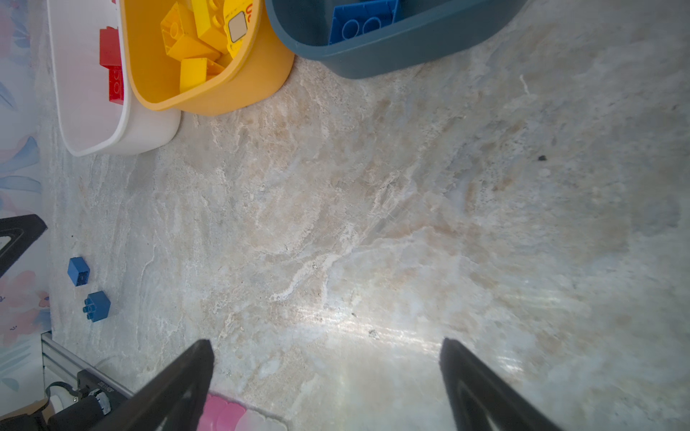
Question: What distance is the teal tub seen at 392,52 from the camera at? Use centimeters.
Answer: I'd estimate 14.5 centimeters.

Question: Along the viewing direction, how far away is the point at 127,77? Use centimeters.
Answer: Around 23.0 centimeters.

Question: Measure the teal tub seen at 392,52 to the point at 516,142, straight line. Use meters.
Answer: Estimated: 0.096 meters.

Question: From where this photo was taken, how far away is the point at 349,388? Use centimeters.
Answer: Around 21.6 centimeters.

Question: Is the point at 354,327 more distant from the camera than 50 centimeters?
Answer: No.

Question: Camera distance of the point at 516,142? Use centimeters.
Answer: Approximately 15.4 centimeters.

